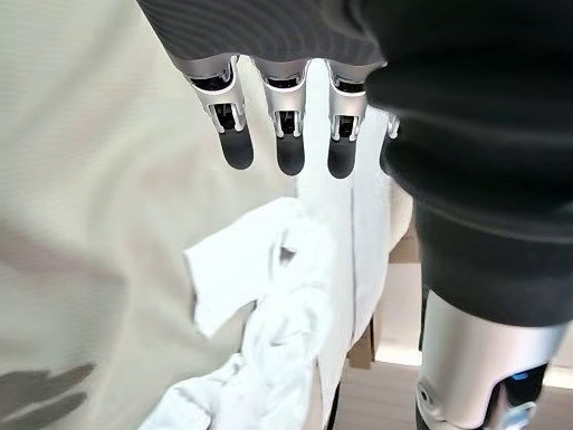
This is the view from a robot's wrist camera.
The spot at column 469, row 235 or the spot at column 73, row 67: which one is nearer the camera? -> The spot at column 469, row 235.
